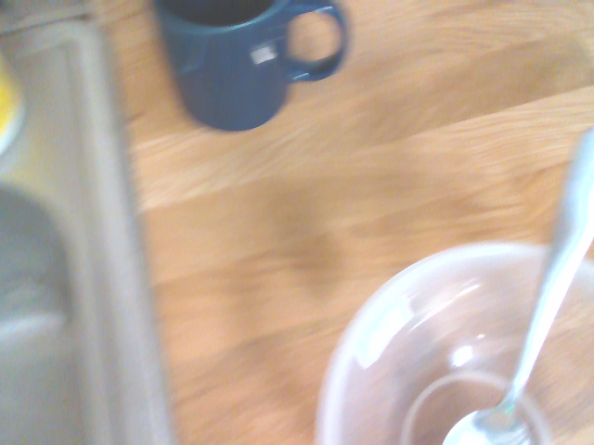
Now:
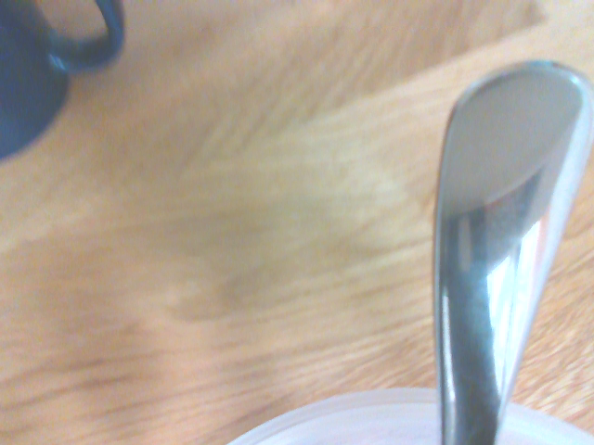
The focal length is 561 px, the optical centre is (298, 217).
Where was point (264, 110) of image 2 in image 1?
[413, 117]
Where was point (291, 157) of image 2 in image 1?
[430, 147]
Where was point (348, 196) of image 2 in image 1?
[466, 174]
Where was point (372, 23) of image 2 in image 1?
[490, 70]
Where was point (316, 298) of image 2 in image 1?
[441, 234]
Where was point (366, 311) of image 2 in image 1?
[473, 245]
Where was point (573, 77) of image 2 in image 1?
out of view
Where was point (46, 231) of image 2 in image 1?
[273, 174]
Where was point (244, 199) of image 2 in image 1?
[397, 169]
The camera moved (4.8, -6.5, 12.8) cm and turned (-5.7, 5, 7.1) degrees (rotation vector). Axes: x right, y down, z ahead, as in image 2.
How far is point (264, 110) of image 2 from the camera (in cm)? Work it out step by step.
Match in image 1: (413, 117)
Lens distortion: small
Without the rotation = (413, 117) rotated by (5.7, -5, -7.1) degrees = (348, 49)
Disparity in x = 348 - 264 = 84 px
Pixels from centre = 348 - 298 = 50 px
Depth = (focal length * move right - pixels from centre * move ahead) / disparity = (561 * 4.8 - 50 * 12.8) / 84 = (2692.8 - 640) / 84 = 2052.8 / 84 = 24.4 cm
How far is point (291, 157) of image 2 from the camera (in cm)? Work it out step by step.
Match in image 1: (430, 147)
Lens distortion: small
Without the rotation = (430, 147) rotated by (5.7, -5, -7.1) degrees = (368, 78)
Disparity in y = 78 - 157 = -79 px
Pixels from centre = 78 - 217 = -139 px
Depth = (focal length * move down - pixels from centre * move ahead) / disparity = (561 * (-6.5) - (-139) * 12.8) / (-79) = (-3646.5 - (-1779.2)) / (-79) = -1867.3 / (-79) = 23.6 cm
